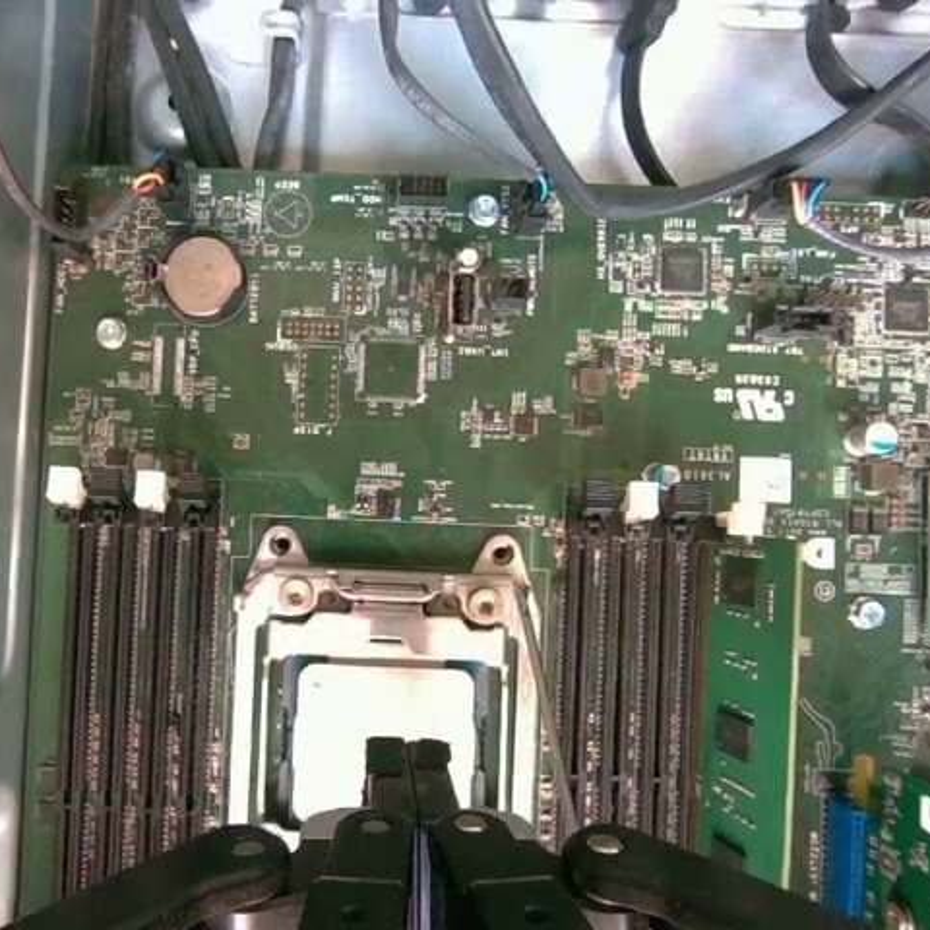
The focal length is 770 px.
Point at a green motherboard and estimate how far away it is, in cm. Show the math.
Location: (405, 372)
Opposite edges: (41, 540), (923, 540)
Size in pixels = 923 − 41 = 882 px
Physical size ≈ 22.4 cm
Depth = focal length × physical size ÷ size in pixels = 770 × 22.4 ÷ 882 = 19.6 cm
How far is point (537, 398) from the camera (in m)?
0.196
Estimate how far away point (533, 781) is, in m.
0.190
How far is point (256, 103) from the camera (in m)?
0.216
